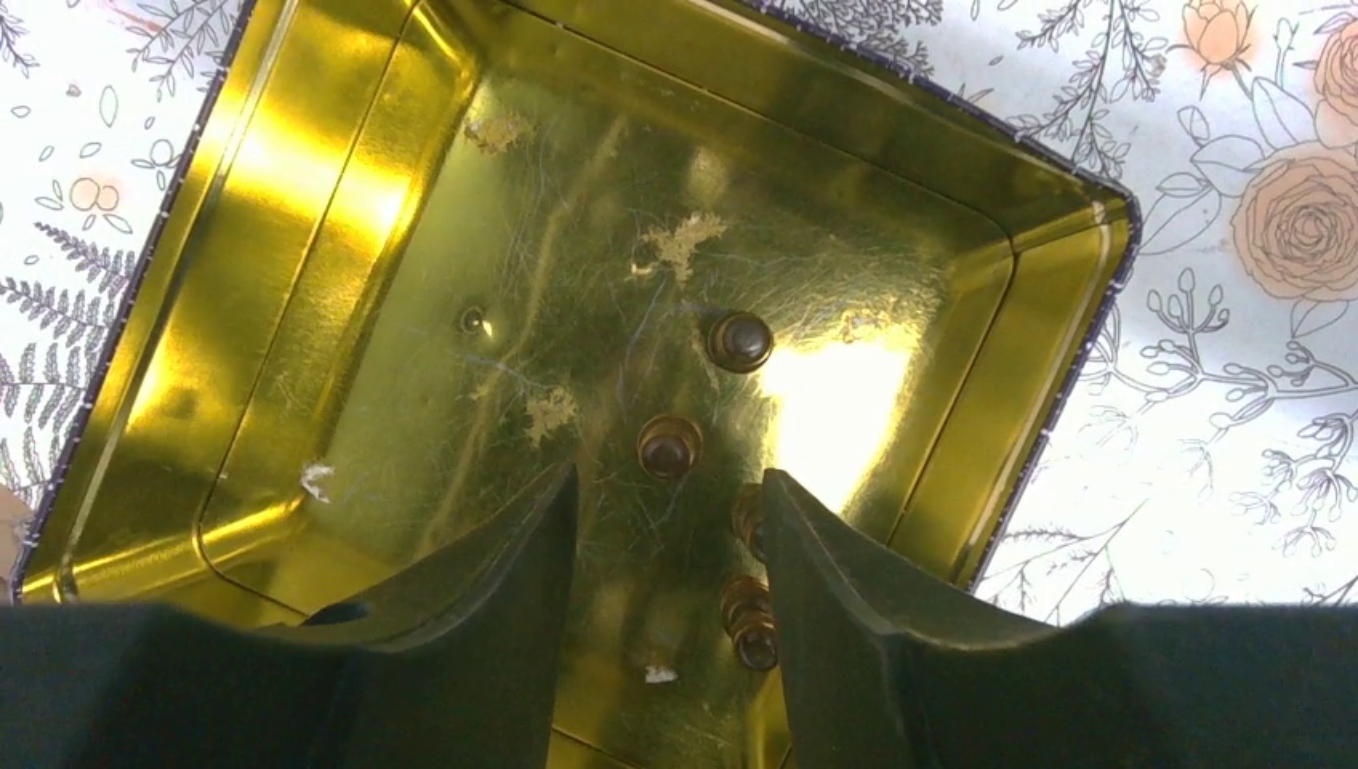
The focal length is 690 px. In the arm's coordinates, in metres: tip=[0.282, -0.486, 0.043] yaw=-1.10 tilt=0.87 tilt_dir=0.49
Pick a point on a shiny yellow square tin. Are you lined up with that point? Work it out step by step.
Shiny yellow square tin: pixel (506, 183)
Where the gripper would land, going straight down: (672, 477)
Error right in the picture ~ -0.044 m
Error up in the picture ~ 0.072 m
Picture right, in the arm's axes = (cos(yaw), sin(yaw)) = (cos(-1.10), sin(-1.10)) = (0.454, -0.891)
Picture up, in the arm's axes = (-sin(yaw), cos(yaw)) = (0.891, 0.454)
Move = error right * picture right + error up * picture up = -0.044 * (0.454, -0.891) + 0.072 * (0.891, 0.454) = (0.044, 0.072) m
New position = tip + move = (0.282, -0.486) + (0.044, 0.072) = (0.326, -0.414) m
Length of the move = sqrt(0.044**2 + 0.072**2) = 0.084 m
Lined up (within 0.02 m)? 0.084 >= 0.02, so no
